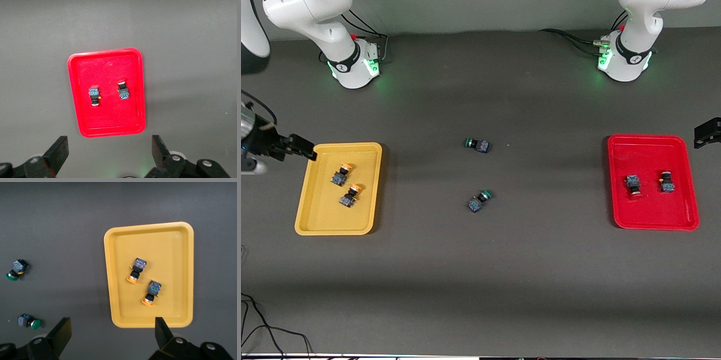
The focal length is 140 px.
Give the lateral move that would center the gripper on the tray located at [80, 122].

left: 14.8 cm

What's the remaining forward stroke to the tray located at [80, 122]?

about 40.0 cm

